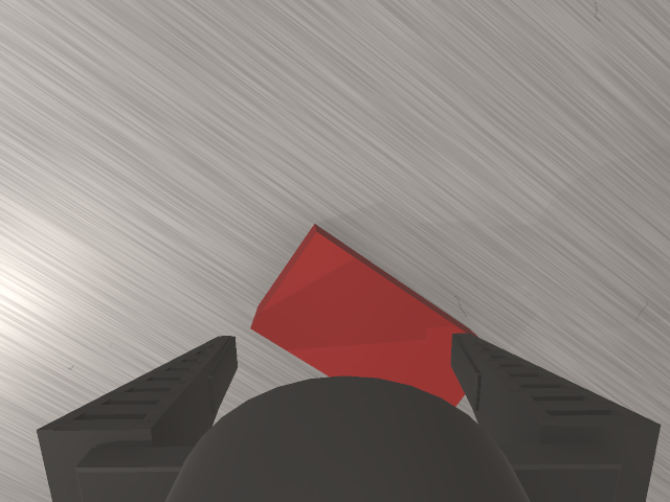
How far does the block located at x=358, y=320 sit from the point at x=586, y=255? approx. 4.0 inches
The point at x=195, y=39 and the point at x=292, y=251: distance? approx. 3.3 inches
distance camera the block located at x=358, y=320 approx. 5.6 inches
